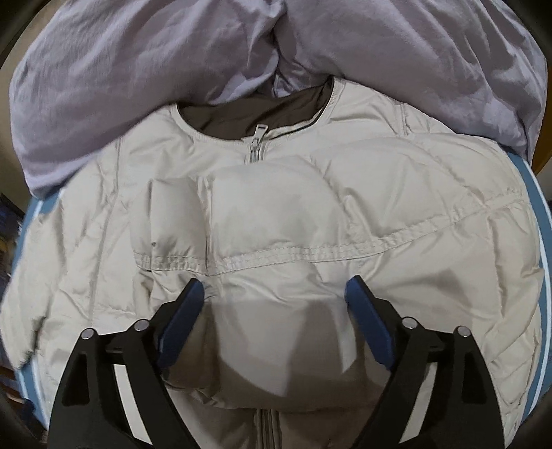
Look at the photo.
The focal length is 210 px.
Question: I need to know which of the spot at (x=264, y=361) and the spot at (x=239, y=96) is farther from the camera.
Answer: spot at (x=239, y=96)

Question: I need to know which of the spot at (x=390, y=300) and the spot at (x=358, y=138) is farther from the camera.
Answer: spot at (x=358, y=138)

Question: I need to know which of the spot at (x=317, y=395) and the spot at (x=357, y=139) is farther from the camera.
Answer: spot at (x=357, y=139)

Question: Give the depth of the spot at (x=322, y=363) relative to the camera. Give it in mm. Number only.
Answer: 86

